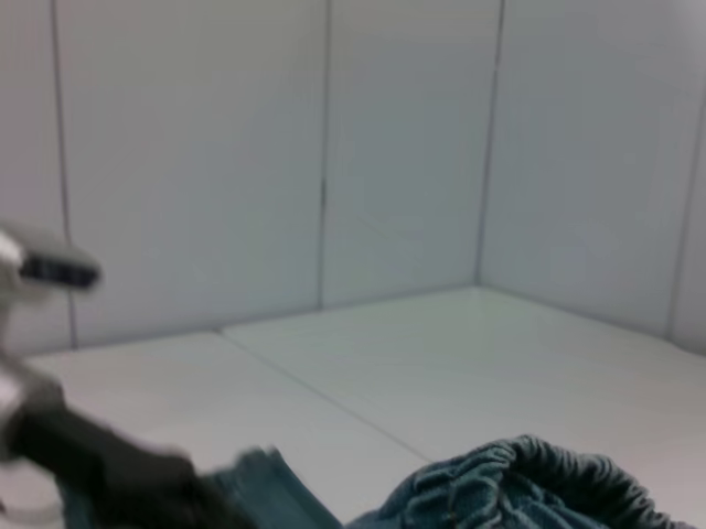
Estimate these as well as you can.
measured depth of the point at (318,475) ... 24.0 in
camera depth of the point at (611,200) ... 43.0 in
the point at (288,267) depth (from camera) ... 40.6 in
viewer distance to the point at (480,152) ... 48.2 in
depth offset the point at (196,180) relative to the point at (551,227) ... -10.7 in
